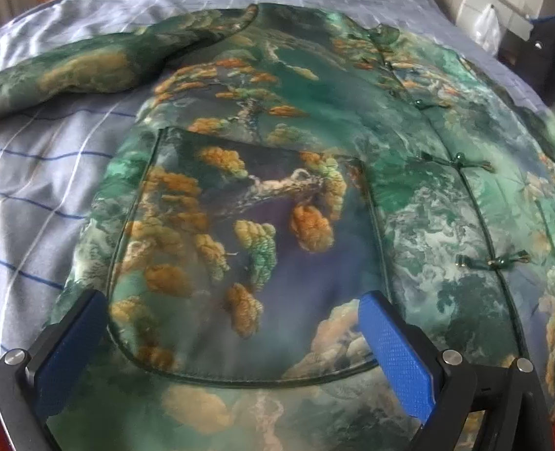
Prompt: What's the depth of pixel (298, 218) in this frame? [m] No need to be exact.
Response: I'd say 0.18m.

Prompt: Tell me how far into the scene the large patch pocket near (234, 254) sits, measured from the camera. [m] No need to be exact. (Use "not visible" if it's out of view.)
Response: Roughly 0.16m.

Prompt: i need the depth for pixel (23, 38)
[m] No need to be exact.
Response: 0.34m from the camera.

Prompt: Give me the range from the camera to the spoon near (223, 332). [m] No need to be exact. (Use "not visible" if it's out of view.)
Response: not visible

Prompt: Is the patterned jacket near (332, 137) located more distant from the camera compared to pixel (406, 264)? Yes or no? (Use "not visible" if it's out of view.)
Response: Yes

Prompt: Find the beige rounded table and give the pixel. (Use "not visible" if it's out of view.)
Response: not visible

